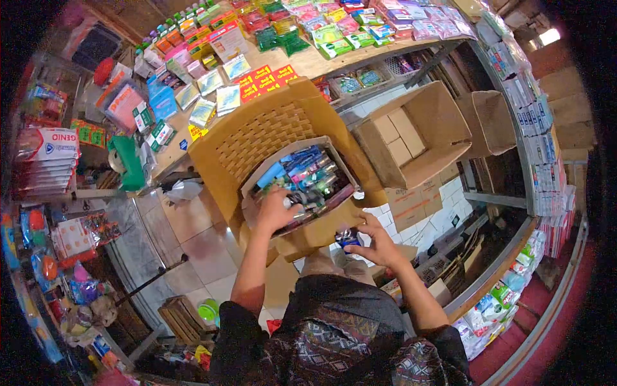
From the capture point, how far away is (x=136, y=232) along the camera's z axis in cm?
126.3

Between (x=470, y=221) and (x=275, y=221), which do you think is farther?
(x=470, y=221)

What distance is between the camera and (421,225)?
1306 mm

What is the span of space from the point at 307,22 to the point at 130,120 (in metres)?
0.675

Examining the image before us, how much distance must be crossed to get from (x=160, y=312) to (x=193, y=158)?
159.4 cm

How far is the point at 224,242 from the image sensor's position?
50.65 inches

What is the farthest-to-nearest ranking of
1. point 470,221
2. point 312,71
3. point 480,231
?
point 470,221 → point 480,231 → point 312,71

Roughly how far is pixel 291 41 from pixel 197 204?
1.251 meters

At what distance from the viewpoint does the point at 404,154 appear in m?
0.857

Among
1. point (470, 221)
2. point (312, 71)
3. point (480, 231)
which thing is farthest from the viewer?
point (470, 221)

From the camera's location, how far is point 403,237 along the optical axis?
4.328ft

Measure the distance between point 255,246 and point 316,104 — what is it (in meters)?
0.447

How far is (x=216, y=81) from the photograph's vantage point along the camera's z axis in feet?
1.628

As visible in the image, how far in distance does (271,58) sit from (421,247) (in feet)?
5.176

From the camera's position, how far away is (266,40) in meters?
0.474

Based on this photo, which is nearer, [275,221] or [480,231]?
[275,221]

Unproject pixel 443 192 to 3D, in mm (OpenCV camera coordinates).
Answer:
(1166, 2, 1298)

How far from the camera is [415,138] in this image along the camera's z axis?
83.0 centimetres

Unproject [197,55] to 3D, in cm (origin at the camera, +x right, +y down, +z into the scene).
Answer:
(-32.5, -43.3, 44.7)

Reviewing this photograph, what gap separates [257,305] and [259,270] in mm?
91

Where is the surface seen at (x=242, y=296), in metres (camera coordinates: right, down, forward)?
(-0.130, 0.234, 0.384)

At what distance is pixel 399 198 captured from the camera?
1293 millimetres
